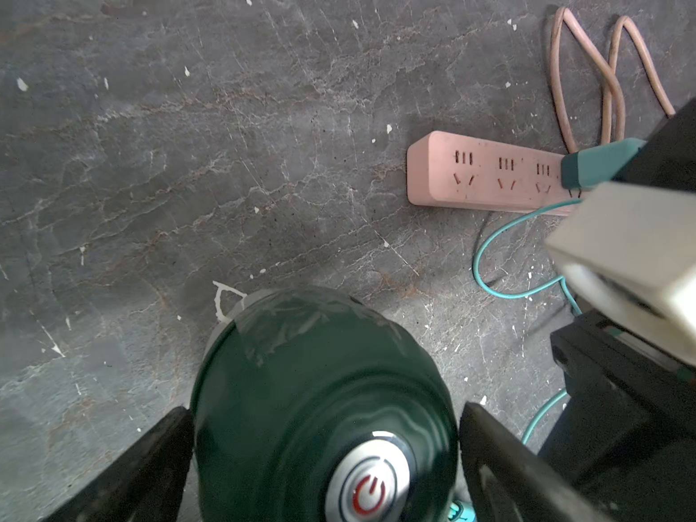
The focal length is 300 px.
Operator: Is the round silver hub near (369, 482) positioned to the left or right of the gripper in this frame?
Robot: I'd say right.
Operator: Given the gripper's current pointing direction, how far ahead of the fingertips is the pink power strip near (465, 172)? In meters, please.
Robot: I'd say 0.147 meters.
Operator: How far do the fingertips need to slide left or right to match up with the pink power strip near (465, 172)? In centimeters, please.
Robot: Roughly 9.6 centimeters to the right.
